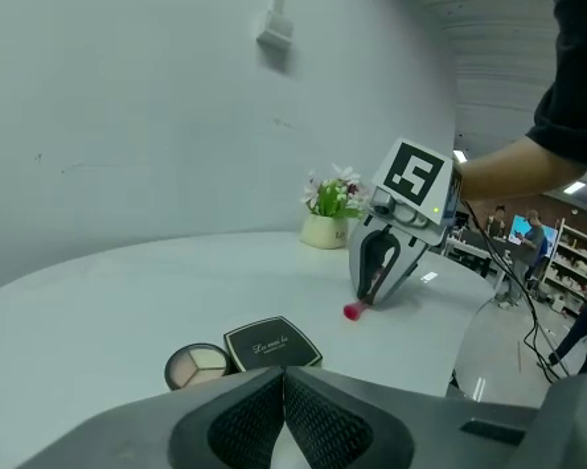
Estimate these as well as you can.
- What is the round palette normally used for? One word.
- Makeup
- what is distance of the black square compact at 271,342 to the camera
Answer in a sentence.
- It's 5.8 inches away.
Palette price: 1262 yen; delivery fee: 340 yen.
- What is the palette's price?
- The palette's price is 1262 yen.
- What is the depth value of the spot at pixel 450,326? Answer in a sentence.
- I'd estimate 8.9 inches.
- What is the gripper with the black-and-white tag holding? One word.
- Brush
- Quick one: depth of the spot at pixel 300,431? Answer in a sentence.
- That's 2.7 inches.
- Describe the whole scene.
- A white table holds a round three-colour palette, a dark square case and a pot of flowers. On the right, a person's arm guides a white and grey gripper holding a pink-tipped brush. People and shelves are visible in the room behind.
